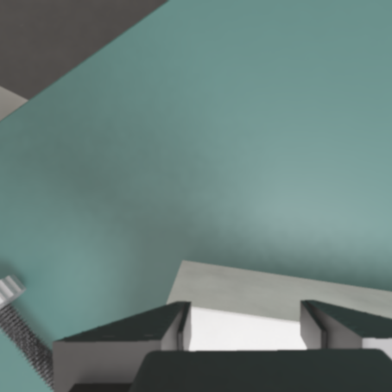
TCP correction for the bolt (inches): 5.8 to the left, 1.2 down
the bolt distance along gripper axis (inches): 2.5
